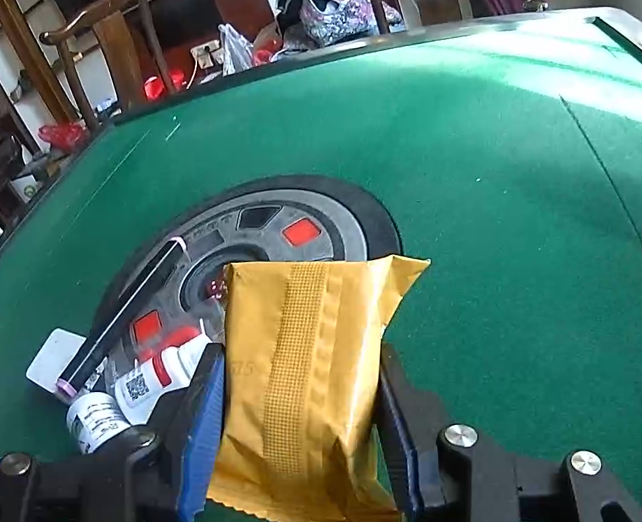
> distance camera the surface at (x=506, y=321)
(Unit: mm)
197 mm
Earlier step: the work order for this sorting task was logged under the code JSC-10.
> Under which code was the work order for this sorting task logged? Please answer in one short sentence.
The work order was logged under the code JSC-10.
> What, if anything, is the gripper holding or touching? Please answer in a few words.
A shiny yellow packet.
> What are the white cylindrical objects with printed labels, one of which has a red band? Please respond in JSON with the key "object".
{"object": "bottles"}
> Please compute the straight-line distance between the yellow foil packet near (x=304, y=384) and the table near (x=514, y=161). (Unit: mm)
250 mm
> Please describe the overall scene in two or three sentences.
A gripper with dark jaws is positioned around a shiny yellow packet above a green surface. Behind the packet lies a round grey and black object with red panels, together with white bottles and a long dark item. Wooden chair parts, plastic bags and assorted clutter are visible in the background.
